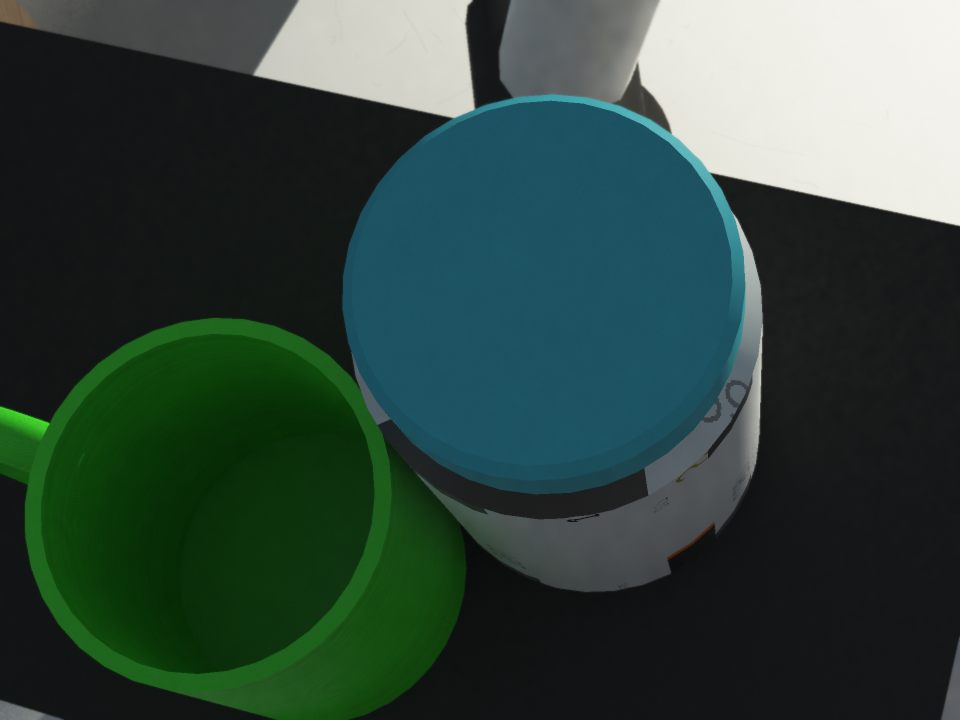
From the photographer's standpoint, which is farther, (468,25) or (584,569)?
(468,25)

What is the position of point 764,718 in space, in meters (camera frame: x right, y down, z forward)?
(0.059, 0.075, 0.359)

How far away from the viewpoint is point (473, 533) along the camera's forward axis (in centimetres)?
34.1

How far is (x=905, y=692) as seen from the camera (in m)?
0.356

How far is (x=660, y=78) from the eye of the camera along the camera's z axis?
41.84 inches

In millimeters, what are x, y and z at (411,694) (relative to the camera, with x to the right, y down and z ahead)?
(-15, 72, 371)

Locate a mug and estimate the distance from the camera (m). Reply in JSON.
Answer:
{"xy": [236, 525], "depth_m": 0.383}

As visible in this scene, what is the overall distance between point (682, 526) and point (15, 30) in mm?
219

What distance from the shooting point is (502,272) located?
0.276m

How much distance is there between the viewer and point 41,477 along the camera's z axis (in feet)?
1.010

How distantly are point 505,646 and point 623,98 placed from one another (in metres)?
0.570

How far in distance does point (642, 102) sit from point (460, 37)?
0.205 metres

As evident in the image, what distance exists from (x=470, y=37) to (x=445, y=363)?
68.3 centimetres

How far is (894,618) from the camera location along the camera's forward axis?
0.360 metres

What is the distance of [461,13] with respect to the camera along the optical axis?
109.5 centimetres

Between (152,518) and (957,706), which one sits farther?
(957,706)

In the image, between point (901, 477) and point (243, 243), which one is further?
point (243, 243)

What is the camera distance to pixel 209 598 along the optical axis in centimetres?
37.9
